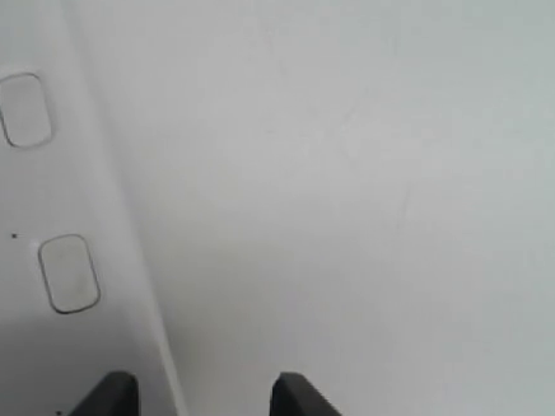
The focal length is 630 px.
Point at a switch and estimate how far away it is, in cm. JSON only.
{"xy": [65, 260], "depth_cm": 15.0}
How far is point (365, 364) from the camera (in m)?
0.167
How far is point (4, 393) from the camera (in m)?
0.143
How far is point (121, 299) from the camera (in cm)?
15.1
